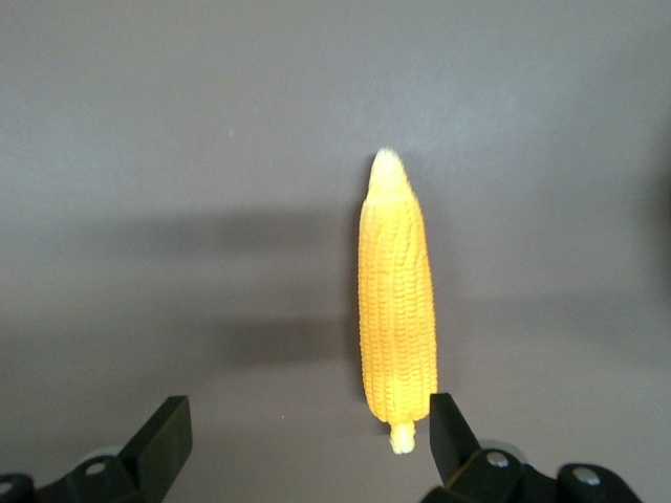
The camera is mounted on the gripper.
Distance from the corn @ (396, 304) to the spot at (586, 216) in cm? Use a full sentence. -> distance from the spot at (586, 216) to the corn @ (396, 304) is roughly 15.3 centimeters
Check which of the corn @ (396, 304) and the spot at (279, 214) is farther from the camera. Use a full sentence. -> Looking at the corn @ (396, 304) and the spot at (279, 214), the one further back is the spot at (279, 214).
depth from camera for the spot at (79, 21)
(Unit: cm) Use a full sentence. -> The depth of the spot at (79, 21) is 26.3 centimeters.
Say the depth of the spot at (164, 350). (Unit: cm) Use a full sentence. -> The spot at (164, 350) lies at roughly 30.2 centimeters from the camera.
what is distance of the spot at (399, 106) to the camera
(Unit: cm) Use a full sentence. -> In camera coordinates, the spot at (399, 106) has a depth of 26.9 centimeters.
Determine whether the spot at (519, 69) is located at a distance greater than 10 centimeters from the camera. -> yes
